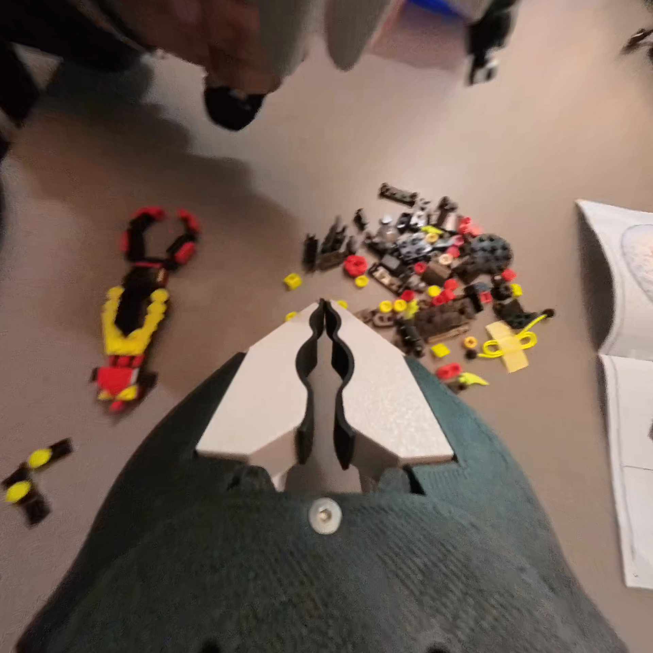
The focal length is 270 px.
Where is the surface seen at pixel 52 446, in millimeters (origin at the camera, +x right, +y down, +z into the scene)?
(-147, 65, 147)

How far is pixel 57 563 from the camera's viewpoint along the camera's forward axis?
0.139 m

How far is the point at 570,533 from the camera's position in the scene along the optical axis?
162mm

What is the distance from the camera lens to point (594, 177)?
0.763 ft

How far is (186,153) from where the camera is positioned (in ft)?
0.671

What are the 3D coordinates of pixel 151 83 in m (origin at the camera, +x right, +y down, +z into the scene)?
(-0.139, -0.192, 0.217)

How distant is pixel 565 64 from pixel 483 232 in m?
0.220

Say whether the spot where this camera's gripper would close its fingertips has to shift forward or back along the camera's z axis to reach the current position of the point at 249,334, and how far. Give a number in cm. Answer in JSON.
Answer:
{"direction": "forward", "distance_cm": 2.3}

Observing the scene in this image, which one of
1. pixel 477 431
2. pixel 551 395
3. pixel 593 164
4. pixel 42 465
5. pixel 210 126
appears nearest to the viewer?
pixel 477 431

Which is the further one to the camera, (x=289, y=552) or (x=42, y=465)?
(x=42, y=465)

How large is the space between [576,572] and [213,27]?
328 mm

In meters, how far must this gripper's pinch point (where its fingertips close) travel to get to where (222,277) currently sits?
0.078

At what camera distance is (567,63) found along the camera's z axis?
26.5cm

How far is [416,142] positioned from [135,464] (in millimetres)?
272

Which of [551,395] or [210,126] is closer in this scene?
[551,395]

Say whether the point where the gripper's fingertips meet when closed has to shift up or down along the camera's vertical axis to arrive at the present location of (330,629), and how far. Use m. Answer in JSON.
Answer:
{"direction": "down", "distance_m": 0.057}

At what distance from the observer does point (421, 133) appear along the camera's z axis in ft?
0.751

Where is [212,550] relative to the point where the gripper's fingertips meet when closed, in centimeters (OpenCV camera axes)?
(-1.9, 5.2, -10.7)

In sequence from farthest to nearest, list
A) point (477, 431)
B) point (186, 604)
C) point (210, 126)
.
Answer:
point (210, 126) > point (477, 431) > point (186, 604)

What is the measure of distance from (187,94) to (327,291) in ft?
0.650

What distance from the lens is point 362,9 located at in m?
0.097

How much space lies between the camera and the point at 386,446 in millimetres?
65

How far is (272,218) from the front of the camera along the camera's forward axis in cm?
19.8

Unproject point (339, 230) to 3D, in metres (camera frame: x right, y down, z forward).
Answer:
(0.009, -0.070, 0.199)

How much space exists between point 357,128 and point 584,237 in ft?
0.658

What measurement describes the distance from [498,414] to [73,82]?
15.46 inches
